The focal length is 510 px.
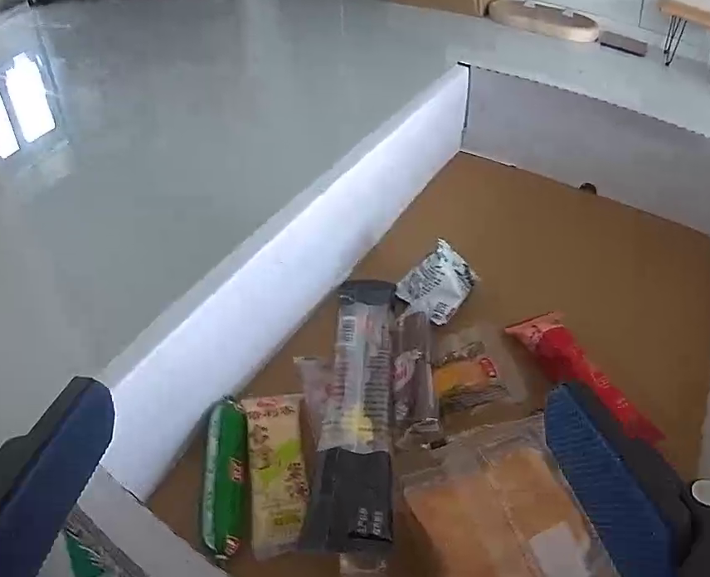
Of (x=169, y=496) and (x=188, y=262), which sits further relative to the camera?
(x=188, y=262)

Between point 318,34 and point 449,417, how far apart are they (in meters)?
2.40

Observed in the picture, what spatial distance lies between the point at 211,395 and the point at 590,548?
221mm

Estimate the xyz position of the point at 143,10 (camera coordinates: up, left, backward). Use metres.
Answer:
(1.872, 1.439, -2.886)

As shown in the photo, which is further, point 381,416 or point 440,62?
point 440,62

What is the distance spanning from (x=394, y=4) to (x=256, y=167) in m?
1.73

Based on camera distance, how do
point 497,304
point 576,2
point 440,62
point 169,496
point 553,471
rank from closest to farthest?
1. point 553,471
2. point 169,496
3. point 497,304
4. point 440,62
5. point 576,2

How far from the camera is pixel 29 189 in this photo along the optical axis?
1.48 m

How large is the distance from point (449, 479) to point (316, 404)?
3.80 inches

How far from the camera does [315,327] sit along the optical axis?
1.164 feet

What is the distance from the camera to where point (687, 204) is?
40.7 cm

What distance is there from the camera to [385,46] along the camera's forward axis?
2.14 meters

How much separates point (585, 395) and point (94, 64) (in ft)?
9.22

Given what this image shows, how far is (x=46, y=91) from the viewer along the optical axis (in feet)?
6.69

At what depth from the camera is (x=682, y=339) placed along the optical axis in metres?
0.33

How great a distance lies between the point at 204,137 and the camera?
1.65 metres

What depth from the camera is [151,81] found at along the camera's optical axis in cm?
201.6

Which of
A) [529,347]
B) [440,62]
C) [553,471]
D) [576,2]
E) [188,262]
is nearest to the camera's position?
[553,471]

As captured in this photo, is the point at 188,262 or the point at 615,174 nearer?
the point at 615,174

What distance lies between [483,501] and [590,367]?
0.12 m

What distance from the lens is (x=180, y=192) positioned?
1.44 meters

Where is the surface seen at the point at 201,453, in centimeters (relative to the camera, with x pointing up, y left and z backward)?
(-10.0, 8.9, -28.5)

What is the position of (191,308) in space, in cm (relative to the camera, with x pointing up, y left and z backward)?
(-1.1, 8.2, -24.7)
